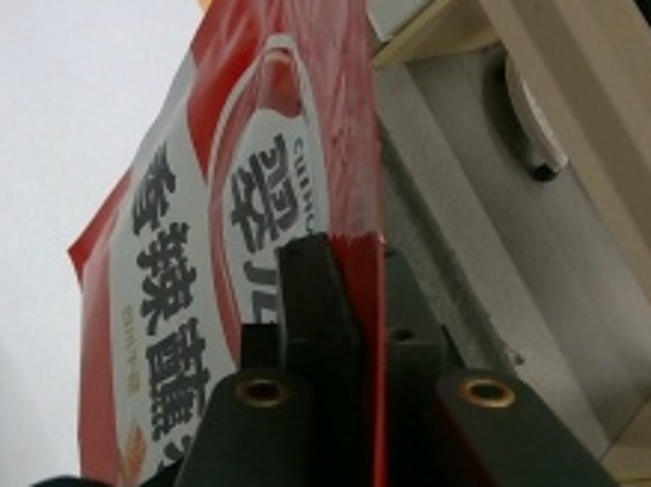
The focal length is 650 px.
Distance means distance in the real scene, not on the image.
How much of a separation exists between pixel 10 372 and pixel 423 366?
0.991 feet

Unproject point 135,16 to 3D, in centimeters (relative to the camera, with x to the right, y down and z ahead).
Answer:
(-13.8, -16.4, 45.7)

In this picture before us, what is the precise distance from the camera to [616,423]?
1692 mm

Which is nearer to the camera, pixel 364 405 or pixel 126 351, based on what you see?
pixel 364 405

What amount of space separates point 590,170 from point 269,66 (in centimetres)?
137.0

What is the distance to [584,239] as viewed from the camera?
1.929 meters

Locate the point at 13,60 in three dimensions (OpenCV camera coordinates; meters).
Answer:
(-0.194, -0.113, 0.386)

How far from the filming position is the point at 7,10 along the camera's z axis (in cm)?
39.6

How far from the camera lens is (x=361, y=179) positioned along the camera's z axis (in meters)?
0.085

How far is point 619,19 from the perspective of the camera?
1.255 metres

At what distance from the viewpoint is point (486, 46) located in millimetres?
2010

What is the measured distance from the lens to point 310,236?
0.357 ft

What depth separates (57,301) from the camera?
1.142 feet

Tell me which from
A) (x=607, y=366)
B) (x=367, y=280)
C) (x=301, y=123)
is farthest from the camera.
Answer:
(x=607, y=366)

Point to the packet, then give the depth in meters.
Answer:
(245,233), 0.150 meters

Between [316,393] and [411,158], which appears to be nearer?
[316,393]

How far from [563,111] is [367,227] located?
141.7cm

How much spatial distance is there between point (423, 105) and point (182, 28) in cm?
130.6
